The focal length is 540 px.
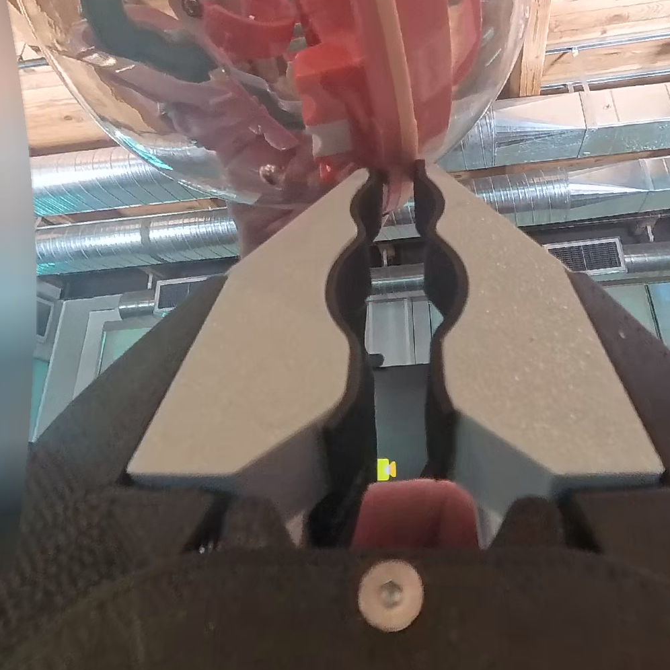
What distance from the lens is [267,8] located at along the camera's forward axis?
114 mm

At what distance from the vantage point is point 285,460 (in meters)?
0.072

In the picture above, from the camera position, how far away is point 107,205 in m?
3.683

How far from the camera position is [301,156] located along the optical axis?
0.140m

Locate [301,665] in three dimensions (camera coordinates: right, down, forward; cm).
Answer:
(-0.2, 2.6, 5.3)

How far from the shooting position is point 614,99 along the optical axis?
108.37 inches

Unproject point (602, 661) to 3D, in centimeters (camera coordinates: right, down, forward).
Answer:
(2.3, 2.6, 5.0)

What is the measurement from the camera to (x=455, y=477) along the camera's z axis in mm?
81

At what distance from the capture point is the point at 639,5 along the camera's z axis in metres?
2.572

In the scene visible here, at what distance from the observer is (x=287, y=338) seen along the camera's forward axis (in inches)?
3.32

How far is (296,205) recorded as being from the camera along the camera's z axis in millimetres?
153
